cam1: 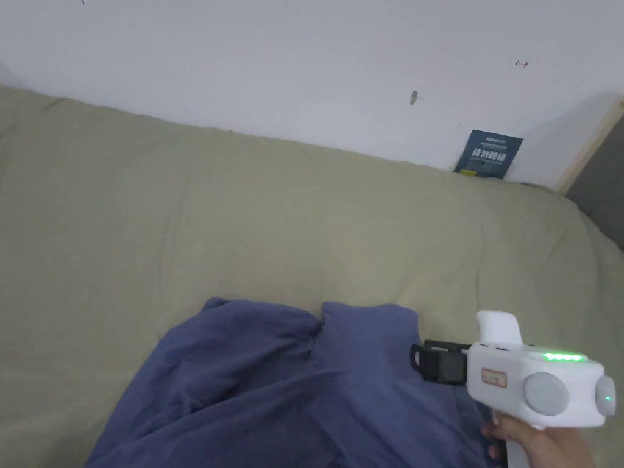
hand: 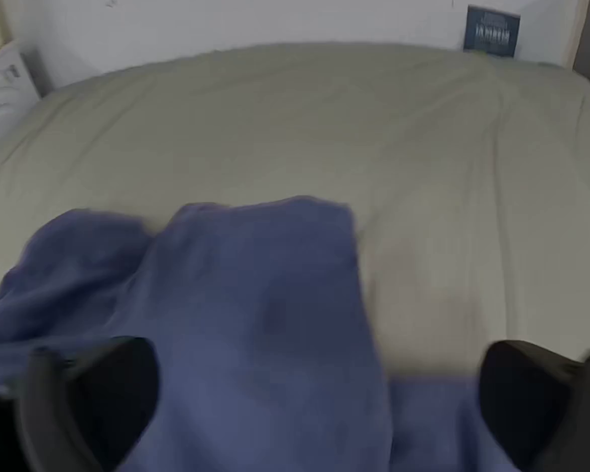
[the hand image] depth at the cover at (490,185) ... 25.4 centimetres
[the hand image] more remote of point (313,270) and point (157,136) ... point (157,136)
